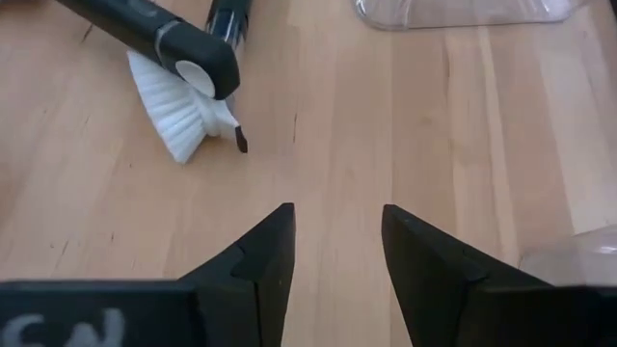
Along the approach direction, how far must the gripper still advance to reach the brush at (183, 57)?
Close to 0.086 m.
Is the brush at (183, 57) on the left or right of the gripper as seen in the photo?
Hmm, left.
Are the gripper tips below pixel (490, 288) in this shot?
No.
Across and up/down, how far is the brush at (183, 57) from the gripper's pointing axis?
Shift 0.080 m left and 0.056 m up.
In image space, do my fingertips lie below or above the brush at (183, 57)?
In the shot, the fingertips are below the brush at (183, 57).
